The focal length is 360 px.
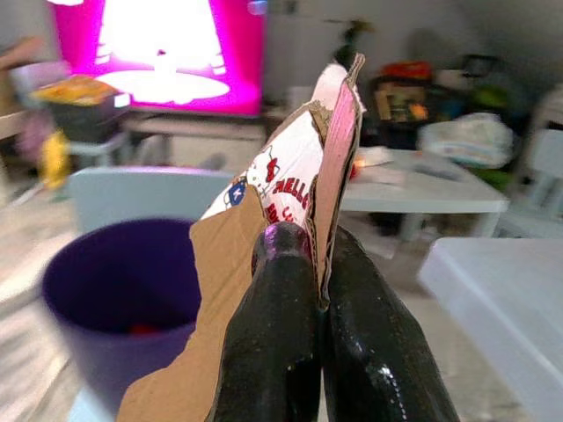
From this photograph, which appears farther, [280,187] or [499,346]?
[499,346]

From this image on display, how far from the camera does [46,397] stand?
92.0cm

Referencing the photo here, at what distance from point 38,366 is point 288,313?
1.228 m

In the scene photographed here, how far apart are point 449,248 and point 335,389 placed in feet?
1.167

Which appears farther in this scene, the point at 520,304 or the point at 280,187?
the point at 520,304

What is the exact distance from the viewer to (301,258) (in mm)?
74

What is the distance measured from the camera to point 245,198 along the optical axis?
0.535ft

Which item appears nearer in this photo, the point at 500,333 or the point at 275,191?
the point at 275,191

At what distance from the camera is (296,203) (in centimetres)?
13.4

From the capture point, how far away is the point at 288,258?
0.237 ft

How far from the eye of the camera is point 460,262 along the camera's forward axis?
35.7cm

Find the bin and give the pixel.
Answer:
[124, 290]

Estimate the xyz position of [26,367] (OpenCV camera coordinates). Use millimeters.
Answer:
(-709, 431, 986)

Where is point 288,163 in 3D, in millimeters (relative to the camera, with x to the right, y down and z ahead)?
(2, -19, 149)

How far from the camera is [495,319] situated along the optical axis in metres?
0.293

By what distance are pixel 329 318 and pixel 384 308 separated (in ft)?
0.033

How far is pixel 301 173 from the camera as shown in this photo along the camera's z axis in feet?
0.456

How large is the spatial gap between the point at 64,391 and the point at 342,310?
3.768 feet
